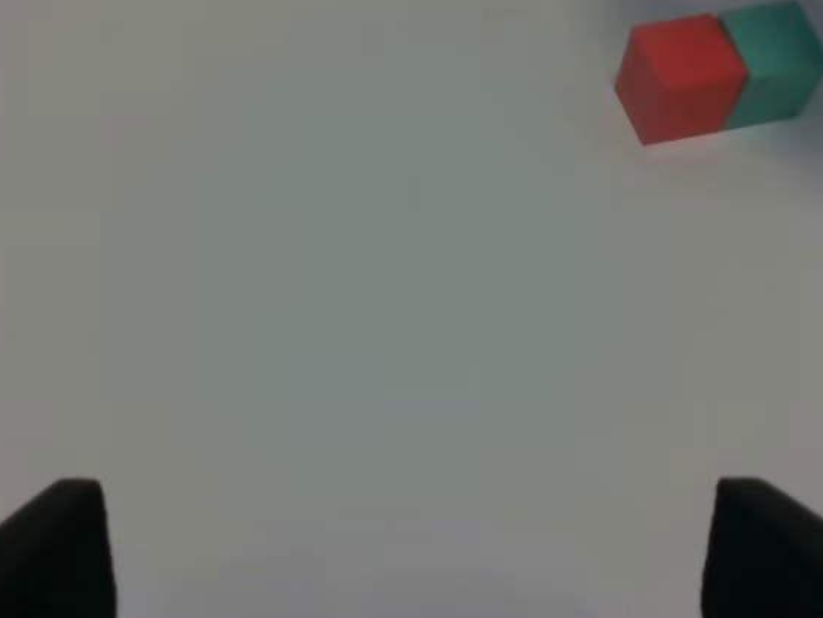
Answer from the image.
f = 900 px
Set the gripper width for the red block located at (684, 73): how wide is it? Best guess: 5.7 centimeters.
